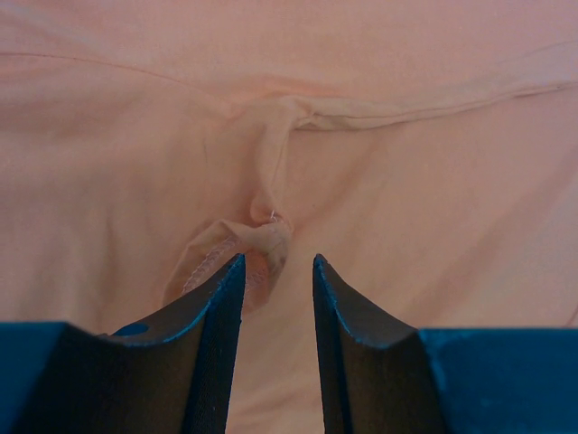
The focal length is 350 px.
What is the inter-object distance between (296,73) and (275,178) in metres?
0.053

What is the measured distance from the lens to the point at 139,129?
16.2cm

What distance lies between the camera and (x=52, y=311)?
164mm

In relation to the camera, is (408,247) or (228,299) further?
(408,247)

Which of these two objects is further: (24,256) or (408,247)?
(408,247)

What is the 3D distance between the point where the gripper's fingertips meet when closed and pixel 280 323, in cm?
5.1

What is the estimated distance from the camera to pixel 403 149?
191mm

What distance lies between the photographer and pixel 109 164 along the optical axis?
0.161 m

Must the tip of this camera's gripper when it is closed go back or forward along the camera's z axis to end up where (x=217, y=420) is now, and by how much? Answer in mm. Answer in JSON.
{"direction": "back", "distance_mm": 49}

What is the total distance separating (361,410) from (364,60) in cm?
16.7

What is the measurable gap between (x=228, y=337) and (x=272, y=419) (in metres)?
0.110

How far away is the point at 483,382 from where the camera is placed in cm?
3.1

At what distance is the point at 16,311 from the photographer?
16.0 cm

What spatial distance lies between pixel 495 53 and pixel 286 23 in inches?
4.71

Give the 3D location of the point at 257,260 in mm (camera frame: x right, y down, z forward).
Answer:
(-18, 20, 174)

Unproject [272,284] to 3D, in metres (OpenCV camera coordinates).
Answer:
(-0.012, 0.033, 0.182)

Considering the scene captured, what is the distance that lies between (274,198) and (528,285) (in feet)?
0.572

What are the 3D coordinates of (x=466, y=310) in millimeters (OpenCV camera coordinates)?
(105, 55, 214)

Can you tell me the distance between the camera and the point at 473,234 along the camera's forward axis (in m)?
0.208

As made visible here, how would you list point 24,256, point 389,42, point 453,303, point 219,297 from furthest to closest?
point 453,303, point 389,42, point 24,256, point 219,297

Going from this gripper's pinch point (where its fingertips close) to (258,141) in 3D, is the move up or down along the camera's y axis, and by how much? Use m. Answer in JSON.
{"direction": "up", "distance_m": 0.063}

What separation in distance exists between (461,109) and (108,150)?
184mm

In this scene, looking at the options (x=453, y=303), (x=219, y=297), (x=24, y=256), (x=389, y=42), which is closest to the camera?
(x=219, y=297)

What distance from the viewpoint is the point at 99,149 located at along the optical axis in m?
0.159

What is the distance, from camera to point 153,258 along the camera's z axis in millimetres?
171

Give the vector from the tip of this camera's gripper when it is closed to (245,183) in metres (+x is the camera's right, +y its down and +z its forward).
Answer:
(-0.017, -0.042, 0.027)

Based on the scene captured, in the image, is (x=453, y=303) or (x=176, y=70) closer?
(x=176, y=70)
